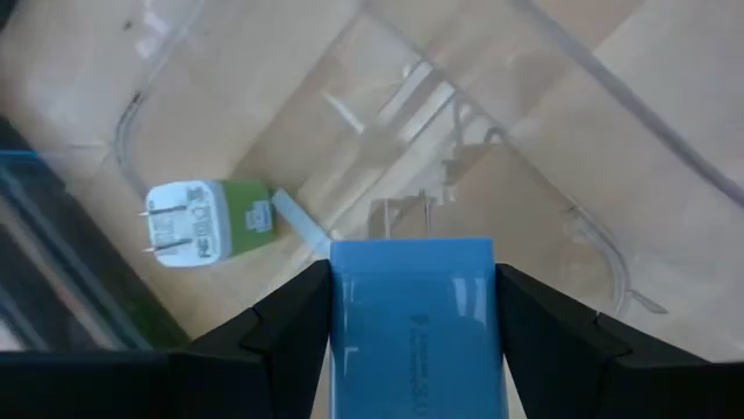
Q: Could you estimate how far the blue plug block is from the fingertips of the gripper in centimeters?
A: 1.8
